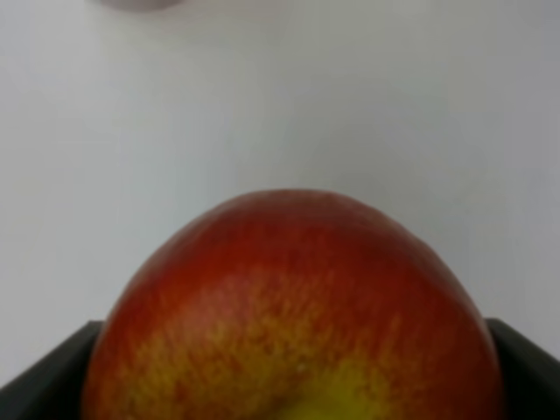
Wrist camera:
Input: Depth of the surface at (318, 378) from the viewer?
Output: Around 7.5 centimeters.
Input: Compare the depth of the surface at (101, 183) and the surface at (485, 402); which is closer to the camera?
Output: I'd say the surface at (485, 402).
Input: What depth does the camera see the surface at (35, 83) at?
Output: It's 19.3 centimeters away.
Input: Not the pixel distance, the real one: how far is the surface at (401, 184) from the surface at (423, 373)?
Output: I get 13.1 centimeters.
